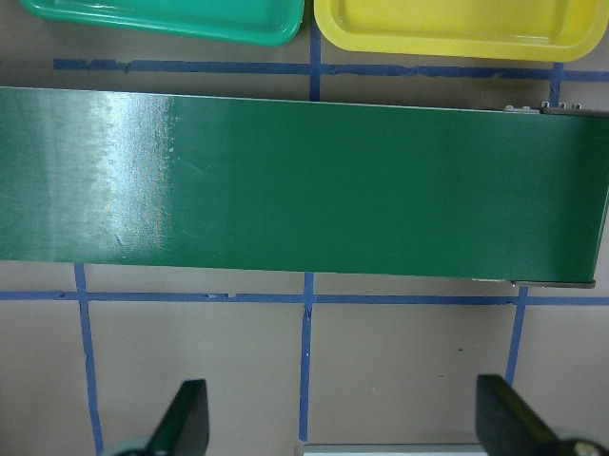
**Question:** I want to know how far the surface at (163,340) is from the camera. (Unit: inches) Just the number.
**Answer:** 19.5

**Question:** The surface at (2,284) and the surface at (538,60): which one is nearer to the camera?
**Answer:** surface at (538,60)

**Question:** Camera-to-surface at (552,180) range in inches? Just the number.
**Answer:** 15.1

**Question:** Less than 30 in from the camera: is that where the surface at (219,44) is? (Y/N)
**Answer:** Y.

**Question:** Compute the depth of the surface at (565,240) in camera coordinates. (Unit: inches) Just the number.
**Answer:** 15.6

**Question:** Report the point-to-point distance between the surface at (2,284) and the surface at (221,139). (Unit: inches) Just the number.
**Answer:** 12.1

